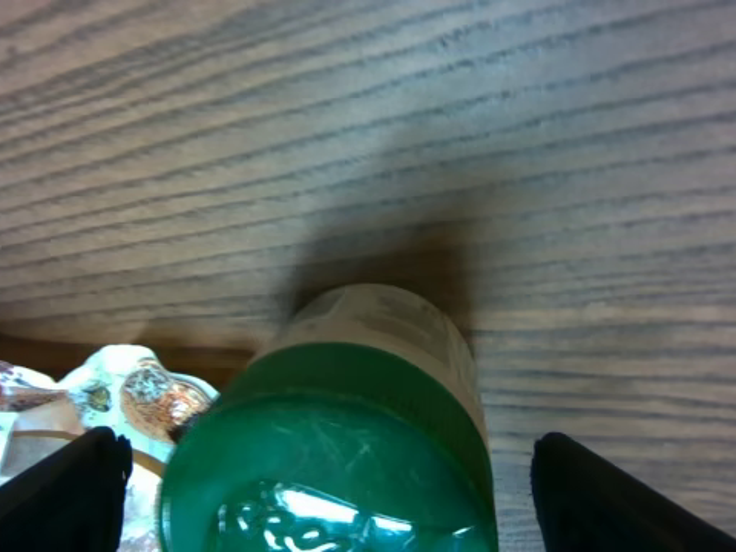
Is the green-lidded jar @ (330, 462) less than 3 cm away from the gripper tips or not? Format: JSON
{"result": true}
